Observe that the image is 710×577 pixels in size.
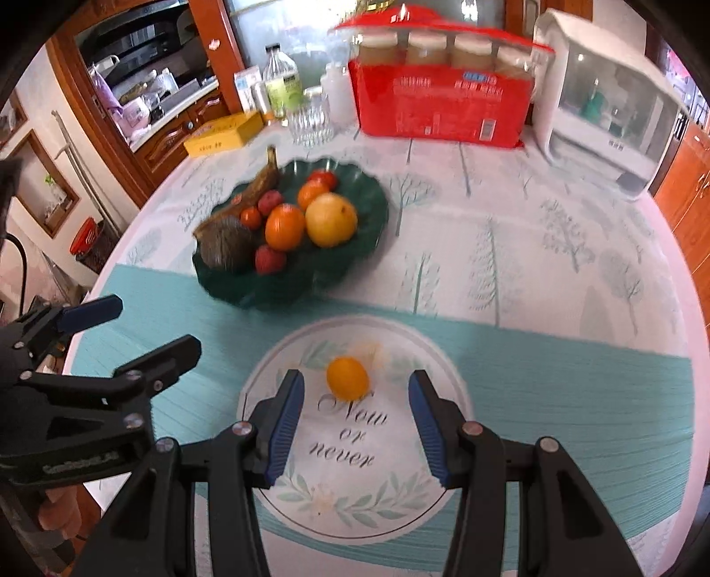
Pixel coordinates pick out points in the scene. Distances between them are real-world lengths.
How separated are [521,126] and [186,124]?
160.6 cm

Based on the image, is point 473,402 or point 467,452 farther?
point 473,402

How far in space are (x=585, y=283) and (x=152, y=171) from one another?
161.5 centimetres

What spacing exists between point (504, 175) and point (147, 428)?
1.500 feet

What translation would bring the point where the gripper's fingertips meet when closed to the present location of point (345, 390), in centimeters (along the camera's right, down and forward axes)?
(-0.9, 2.8, 6.9)

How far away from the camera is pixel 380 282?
0.26m

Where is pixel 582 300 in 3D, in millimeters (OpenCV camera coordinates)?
(250, -5, 223)

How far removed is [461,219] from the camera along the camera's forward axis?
0.29 meters

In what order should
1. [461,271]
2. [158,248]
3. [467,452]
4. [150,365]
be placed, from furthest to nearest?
[158,248] > [461,271] > [150,365] > [467,452]

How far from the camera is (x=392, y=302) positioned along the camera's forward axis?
0.829 ft

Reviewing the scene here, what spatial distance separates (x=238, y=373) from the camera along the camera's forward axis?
237mm

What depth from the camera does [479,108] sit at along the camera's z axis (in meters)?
0.30

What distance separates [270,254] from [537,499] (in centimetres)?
26.9

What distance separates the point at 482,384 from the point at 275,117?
2.105 feet

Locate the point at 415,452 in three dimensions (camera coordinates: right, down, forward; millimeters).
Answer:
(47, 115, 188)

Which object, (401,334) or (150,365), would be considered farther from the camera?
(401,334)

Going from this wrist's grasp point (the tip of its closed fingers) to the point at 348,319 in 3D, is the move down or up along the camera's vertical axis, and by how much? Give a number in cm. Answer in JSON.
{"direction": "up", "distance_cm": 2.3}

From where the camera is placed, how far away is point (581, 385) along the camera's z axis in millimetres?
185

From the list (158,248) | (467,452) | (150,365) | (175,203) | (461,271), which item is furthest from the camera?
(175,203)

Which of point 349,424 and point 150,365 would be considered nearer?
point 150,365

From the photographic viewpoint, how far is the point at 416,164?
352mm

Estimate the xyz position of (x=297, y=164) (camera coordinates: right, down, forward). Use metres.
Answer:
(-0.084, -0.201, 0.344)

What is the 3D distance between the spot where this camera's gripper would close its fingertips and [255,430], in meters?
0.06

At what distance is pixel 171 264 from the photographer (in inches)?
12.67

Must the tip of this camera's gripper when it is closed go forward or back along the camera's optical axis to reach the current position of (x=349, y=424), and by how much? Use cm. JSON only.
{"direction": "forward", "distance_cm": 7.6}

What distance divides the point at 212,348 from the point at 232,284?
0.07m

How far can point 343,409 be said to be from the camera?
0.694 ft
